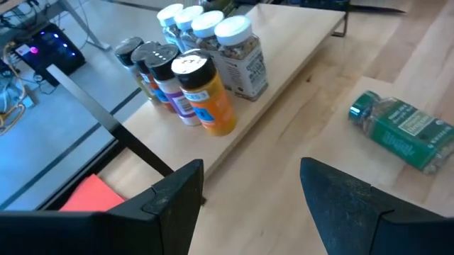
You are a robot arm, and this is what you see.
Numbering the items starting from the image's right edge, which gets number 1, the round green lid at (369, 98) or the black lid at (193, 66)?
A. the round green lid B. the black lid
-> A.
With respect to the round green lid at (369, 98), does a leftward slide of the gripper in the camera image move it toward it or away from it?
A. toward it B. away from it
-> B.
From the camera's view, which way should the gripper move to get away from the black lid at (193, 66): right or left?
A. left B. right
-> B.
